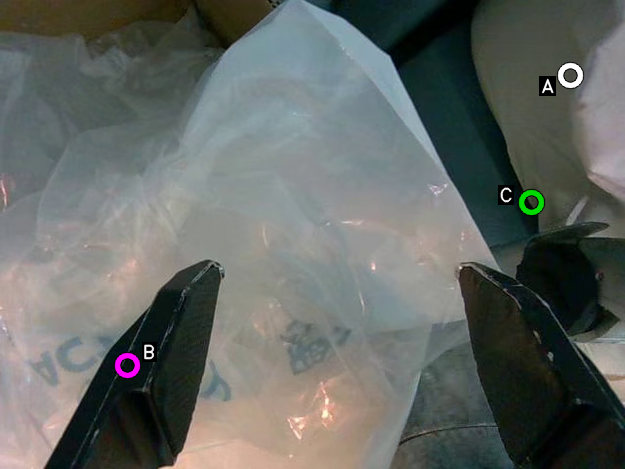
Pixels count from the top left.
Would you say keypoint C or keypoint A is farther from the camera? Keypoint C
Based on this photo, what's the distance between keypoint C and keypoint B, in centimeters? 50.1 cm
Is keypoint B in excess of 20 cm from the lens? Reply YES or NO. NO
